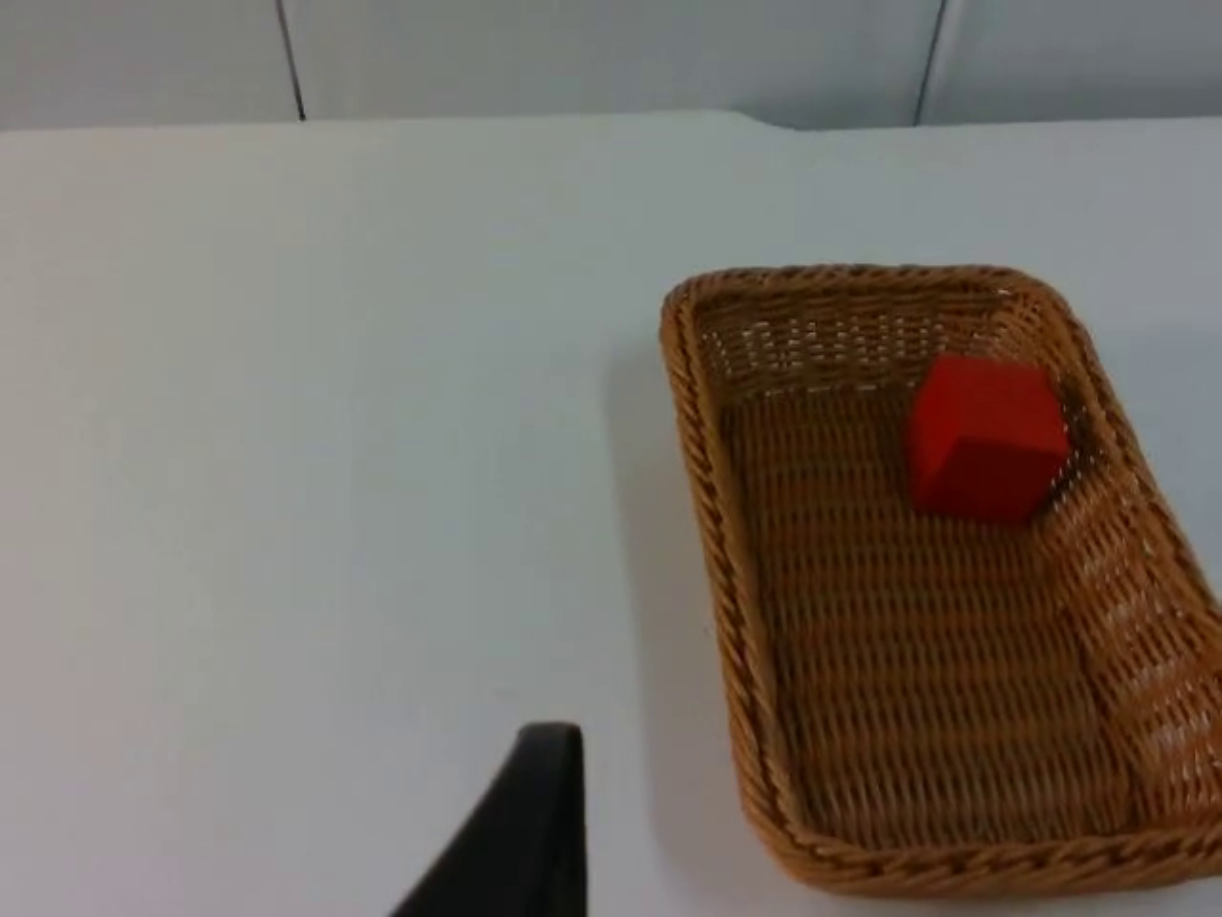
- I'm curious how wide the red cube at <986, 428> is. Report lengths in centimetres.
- Around 6.9 centimetres.
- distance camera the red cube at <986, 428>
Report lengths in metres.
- Around 0.473 metres.
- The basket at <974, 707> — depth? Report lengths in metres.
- Around 0.448 metres.
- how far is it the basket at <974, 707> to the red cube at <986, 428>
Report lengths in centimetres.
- Around 11.1 centimetres.
